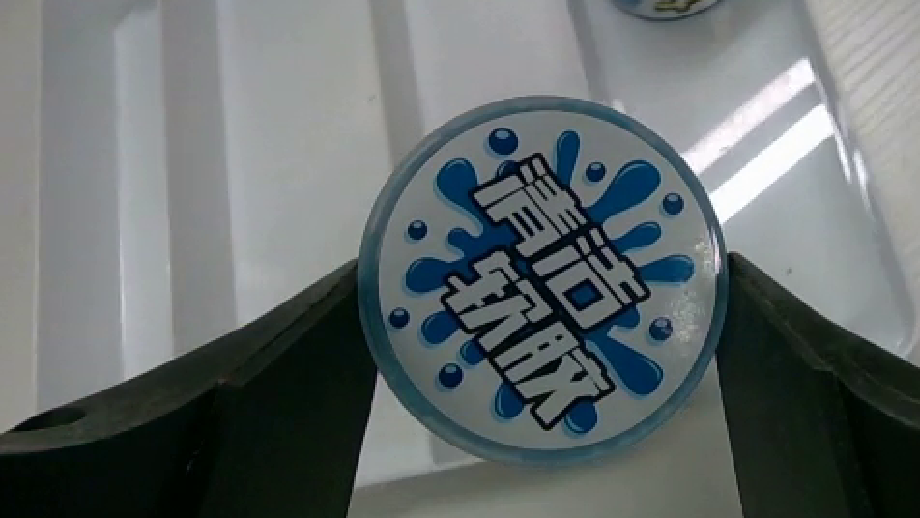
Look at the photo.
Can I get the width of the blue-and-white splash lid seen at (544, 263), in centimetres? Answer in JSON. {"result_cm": 6.2}
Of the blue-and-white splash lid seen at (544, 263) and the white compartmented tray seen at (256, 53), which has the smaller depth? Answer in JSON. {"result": "blue-and-white splash lid"}
